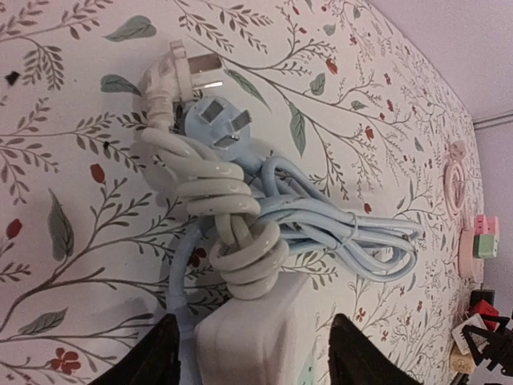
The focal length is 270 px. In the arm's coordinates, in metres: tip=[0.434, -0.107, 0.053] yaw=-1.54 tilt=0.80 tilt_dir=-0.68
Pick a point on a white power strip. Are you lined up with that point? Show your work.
White power strip: at (257, 341)
Spot straight below the gripper: (254, 330)
Offset right in the image ≈ -0.004 m
Offset up in the image ≈ -0.001 m
Image right, in the arm's axes = (cos(yaw), sin(yaw)) = (cos(-1.54), sin(-1.54)) = (0.031, -1.000)
Image up, in the arm's axes = (-sin(yaw), cos(yaw)) = (1.000, 0.031)
Move = offset right · image right + offset up · image up = -0.004 · (0.031, -1.000) + (-0.001) · (1.000, 0.031) = (-0.001, 0.004) m
New position = tip + move = (0.434, -0.107) + (-0.001, 0.004) = (0.433, -0.103) m
Distance to move = √((-0.001)² + 0.004²) = 0.004 m
Lined up (within 0.02 m)? 0.004 < 0.02, so yes
